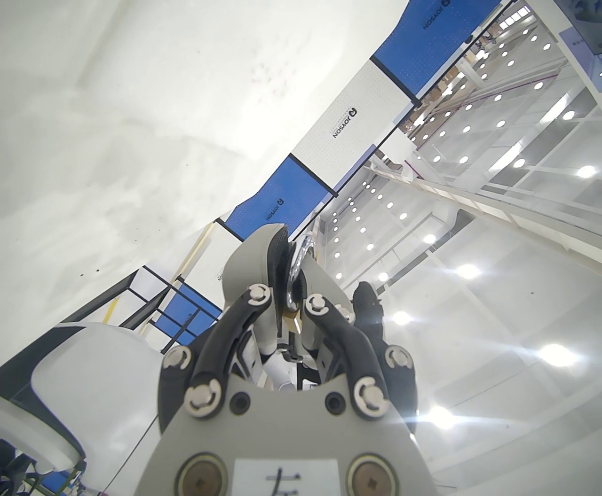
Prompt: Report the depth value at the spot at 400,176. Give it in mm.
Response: Around 10985 mm.

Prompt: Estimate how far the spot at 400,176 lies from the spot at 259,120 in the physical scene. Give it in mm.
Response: Estimated: 12477 mm.

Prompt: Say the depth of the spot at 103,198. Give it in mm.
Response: Its depth is about 142 mm.

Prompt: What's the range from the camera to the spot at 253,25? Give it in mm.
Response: Looks like 129 mm.

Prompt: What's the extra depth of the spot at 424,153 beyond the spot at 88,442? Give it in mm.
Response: Estimated 10972 mm.

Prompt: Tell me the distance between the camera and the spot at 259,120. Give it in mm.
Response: 257 mm.

